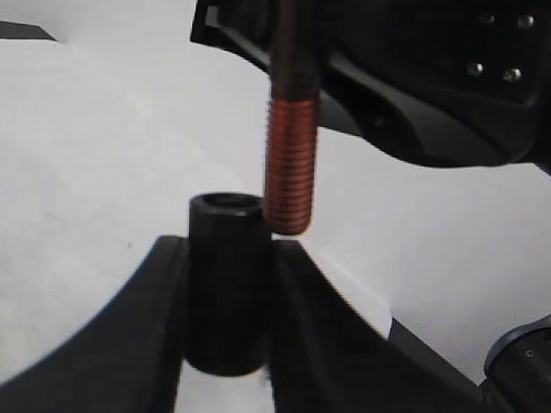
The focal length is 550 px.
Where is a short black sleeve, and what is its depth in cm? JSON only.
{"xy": [226, 297], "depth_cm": 10.7}
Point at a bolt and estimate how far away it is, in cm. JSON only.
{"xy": [290, 158], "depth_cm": 9.9}
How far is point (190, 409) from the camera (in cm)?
36.8
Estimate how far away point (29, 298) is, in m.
0.373
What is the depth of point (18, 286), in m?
0.376
